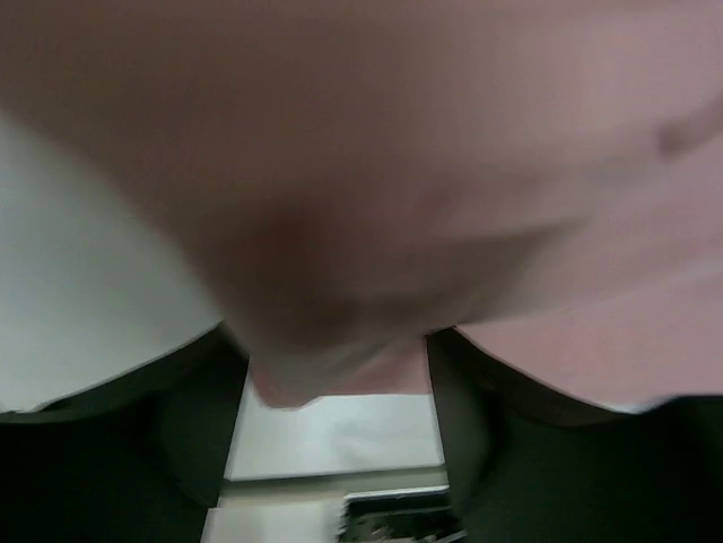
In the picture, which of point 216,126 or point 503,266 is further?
point 503,266

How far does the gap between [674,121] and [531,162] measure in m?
0.044

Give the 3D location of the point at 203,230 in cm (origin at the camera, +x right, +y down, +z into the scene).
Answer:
(-4.5, -1.4, 13.3)

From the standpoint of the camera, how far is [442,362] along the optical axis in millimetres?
123

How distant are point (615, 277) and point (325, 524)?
0.838ft

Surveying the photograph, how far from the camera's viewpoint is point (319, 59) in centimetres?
11.3

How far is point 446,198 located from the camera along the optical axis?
0.137 m

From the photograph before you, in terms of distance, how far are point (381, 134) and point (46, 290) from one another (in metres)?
0.111

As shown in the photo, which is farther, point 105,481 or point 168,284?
point 168,284

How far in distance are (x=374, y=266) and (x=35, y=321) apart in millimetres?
112

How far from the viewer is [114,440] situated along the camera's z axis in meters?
0.068

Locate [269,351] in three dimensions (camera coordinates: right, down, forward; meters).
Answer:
(-0.032, 0.029, 0.169)

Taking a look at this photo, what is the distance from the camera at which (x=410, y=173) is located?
5.18 inches

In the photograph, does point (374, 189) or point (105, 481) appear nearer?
point (105, 481)

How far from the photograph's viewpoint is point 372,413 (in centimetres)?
21.4

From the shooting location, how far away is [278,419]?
208 mm

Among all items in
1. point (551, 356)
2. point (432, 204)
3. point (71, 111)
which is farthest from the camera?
point (551, 356)

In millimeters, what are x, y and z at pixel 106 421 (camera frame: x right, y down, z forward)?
(-37, 22, 66)

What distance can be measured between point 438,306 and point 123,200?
0.108 metres

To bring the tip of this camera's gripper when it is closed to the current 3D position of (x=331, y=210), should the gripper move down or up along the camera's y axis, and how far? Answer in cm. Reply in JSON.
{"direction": "up", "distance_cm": 3.6}

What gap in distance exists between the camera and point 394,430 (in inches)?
9.03

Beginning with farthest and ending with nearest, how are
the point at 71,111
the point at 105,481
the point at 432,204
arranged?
the point at 432,204, the point at 71,111, the point at 105,481

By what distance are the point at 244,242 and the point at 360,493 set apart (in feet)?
0.732

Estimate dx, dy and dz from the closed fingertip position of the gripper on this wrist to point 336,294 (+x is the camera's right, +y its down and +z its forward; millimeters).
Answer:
(0, -10, 5)

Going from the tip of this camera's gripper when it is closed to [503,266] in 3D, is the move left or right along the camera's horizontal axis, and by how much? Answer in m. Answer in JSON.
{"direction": "right", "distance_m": 0.058}

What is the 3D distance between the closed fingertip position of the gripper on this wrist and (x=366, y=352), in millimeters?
33

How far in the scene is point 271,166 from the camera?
0.416 ft
